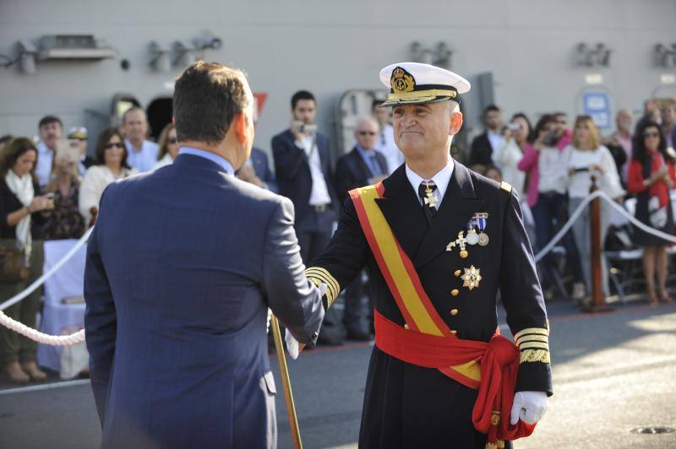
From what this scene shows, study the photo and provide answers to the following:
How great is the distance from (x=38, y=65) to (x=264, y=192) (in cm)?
1138

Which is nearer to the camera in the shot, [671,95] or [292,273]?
[292,273]

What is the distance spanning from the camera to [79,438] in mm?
6301

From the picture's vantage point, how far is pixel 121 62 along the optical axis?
46.2 feet

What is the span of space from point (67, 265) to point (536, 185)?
538cm

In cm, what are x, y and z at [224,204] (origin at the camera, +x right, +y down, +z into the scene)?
(-33, -6, 286)

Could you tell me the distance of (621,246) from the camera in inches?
453

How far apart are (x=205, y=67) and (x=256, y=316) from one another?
748 millimetres

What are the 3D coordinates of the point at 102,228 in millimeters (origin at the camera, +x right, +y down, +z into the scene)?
(-705, 11, 2975)

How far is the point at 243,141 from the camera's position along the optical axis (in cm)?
298

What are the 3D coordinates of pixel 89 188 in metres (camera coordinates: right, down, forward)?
(-2.12, -0.31, 8.45)

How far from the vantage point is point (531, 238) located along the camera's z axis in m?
11.6

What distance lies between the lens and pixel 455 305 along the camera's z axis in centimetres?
365

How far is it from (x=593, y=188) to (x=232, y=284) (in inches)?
333

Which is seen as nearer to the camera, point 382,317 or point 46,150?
point 382,317

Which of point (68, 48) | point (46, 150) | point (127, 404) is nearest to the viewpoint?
point (127, 404)

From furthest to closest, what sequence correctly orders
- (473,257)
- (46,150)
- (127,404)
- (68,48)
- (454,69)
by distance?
(454,69) > (68,48) > (46,150) > (473,257) > (127,404)

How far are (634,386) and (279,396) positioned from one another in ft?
8.42

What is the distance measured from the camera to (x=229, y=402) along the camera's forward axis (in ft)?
9.18

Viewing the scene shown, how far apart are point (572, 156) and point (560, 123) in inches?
25.8

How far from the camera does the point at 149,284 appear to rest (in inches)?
111

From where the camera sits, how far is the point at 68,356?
26.8 feet
